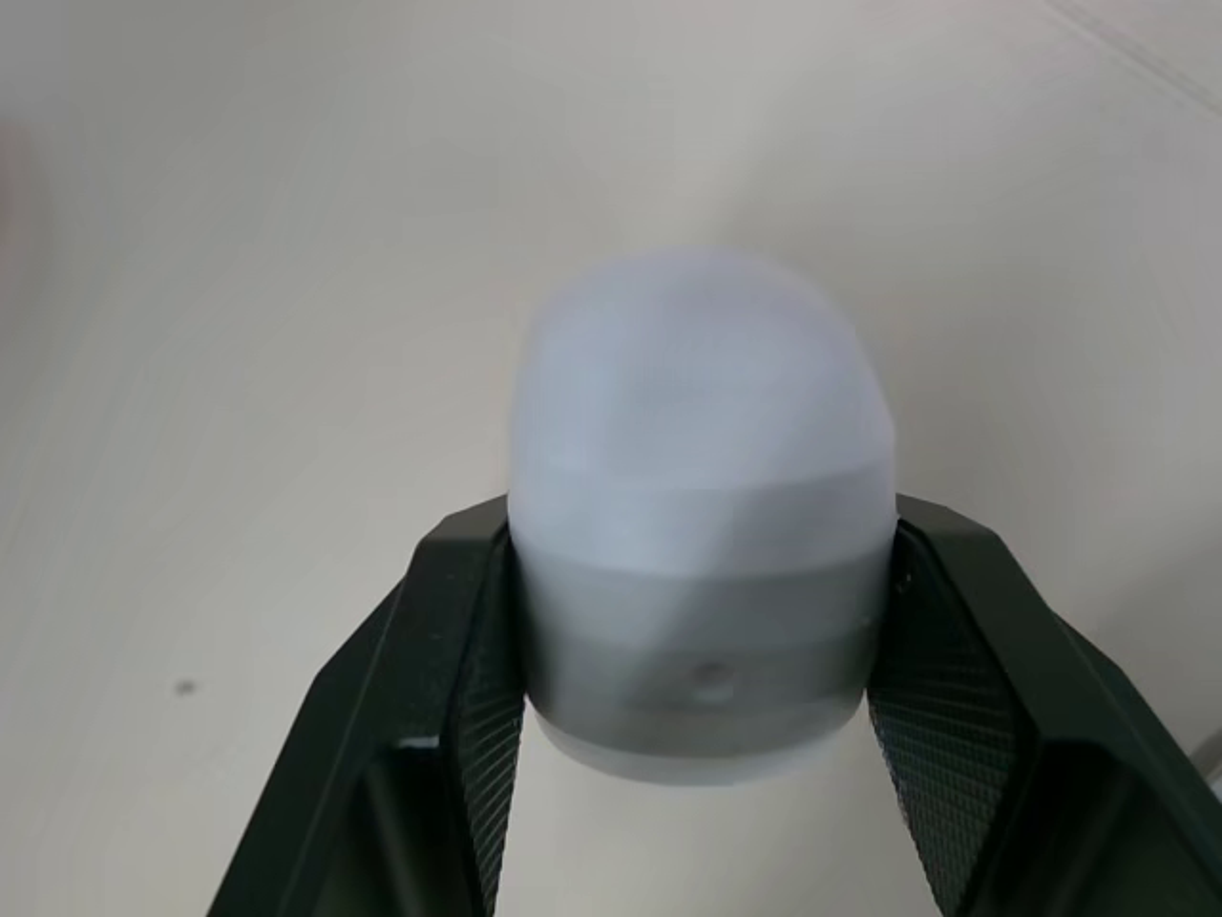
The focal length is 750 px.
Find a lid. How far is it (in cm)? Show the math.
Pixel: (695, 438)
Edge pixels: (508, 517), (896, 517)
Size in pixels = 896 - 508 = 388 px
Physical size: about 3.9 cm
Depth = focal length * physical size / size in pixels = 750 * 3.9 / 388 = 7.5 cm
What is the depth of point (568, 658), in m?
0.074
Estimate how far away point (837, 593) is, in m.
0.072
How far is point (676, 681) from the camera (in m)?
0.071
